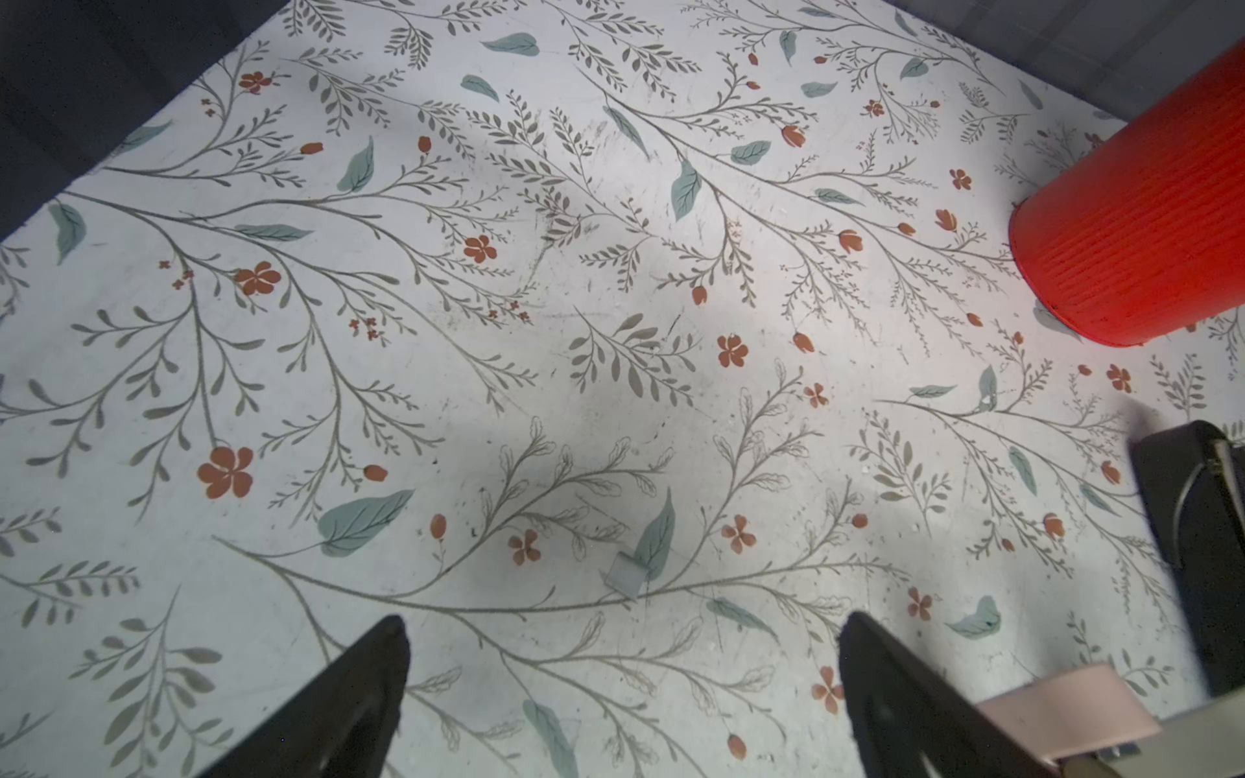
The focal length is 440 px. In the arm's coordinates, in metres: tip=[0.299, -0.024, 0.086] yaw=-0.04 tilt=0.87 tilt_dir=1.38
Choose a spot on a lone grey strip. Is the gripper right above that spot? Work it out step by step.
Lone grey strip: at (624, 575)
Going straight down, the gripper lands at: (585, 618)
Gap right in the picture ≈ 0.014 m
Gap up in the picture ≈ 0.014 m
Picture right, in the arm's axes = (cos(yaw), sin(yaw)) = (cos(-0.04), sin(-0.04)) = (0.999, -0.040)
Picture up, in the arm's axes = (-sin(yaw), cos(yaw)) = (0.040, 0.999)
Move = gap right × picture right + gap up × picture up = 0.014 × (0.999, -0.040) + 0.014 × (0.040, 0.999) = (0.015, 0.013) m
Goal = tip + move = (0.299, -0.024) + (0.015, 0.013) = (0.314, -0.011) m
Distance to move = √(0.015² + 0.013²) = 0.01985 m
Lined up (within 0.02 m)? 0.01985 < 0.02, so yes
